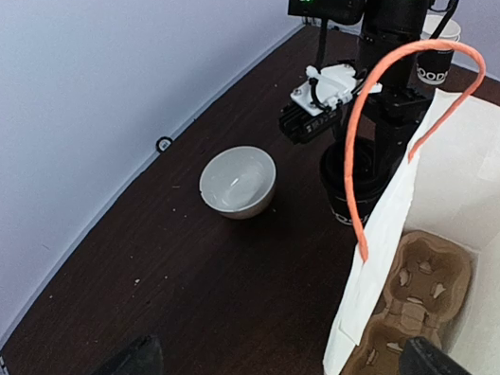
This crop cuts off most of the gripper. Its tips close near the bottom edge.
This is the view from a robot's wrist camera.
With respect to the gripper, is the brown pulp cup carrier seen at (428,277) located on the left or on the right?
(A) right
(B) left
A
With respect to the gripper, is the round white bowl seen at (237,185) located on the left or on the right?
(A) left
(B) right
A
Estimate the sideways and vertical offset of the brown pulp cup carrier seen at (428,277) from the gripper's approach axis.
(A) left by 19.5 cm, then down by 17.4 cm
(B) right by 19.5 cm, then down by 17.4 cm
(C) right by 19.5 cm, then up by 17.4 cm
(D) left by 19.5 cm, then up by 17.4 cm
B
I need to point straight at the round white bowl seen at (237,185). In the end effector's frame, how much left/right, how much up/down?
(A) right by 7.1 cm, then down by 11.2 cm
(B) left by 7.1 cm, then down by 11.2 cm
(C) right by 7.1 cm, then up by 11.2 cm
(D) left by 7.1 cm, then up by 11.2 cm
B
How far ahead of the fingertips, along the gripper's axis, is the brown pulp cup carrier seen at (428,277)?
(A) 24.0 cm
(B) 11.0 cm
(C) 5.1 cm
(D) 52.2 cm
A
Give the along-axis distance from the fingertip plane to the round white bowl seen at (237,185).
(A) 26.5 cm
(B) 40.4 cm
B
